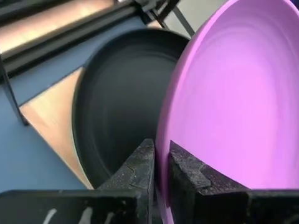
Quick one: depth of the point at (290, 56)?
The depth is 17.1cm.
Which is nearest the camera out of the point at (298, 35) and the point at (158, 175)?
The point at (158, 175).
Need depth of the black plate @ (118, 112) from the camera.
It's roughly 18.1cm from the lens.
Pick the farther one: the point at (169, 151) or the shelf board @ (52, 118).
the shelf board @ (52, 118)
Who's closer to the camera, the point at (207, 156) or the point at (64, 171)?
the point at (207, 156)
